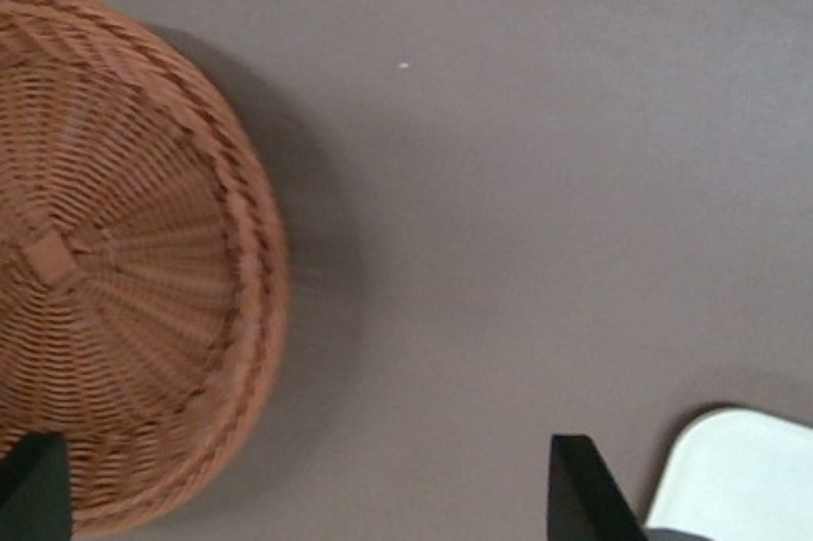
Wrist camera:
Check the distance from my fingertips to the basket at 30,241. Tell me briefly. Approximately 347mm.
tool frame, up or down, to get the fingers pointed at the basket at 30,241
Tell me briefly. It's down in the gripper's frame.
